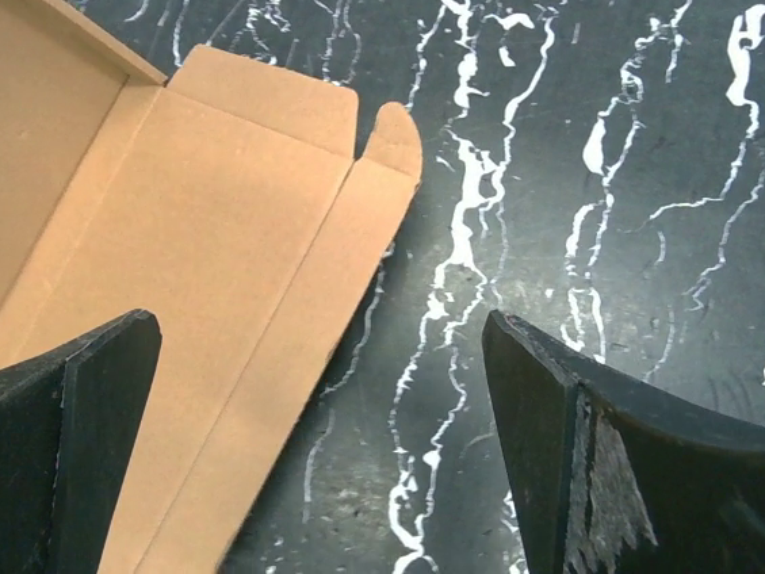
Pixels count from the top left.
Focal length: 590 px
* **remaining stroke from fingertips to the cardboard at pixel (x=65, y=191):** 15 centimetres.
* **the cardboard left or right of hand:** Left.
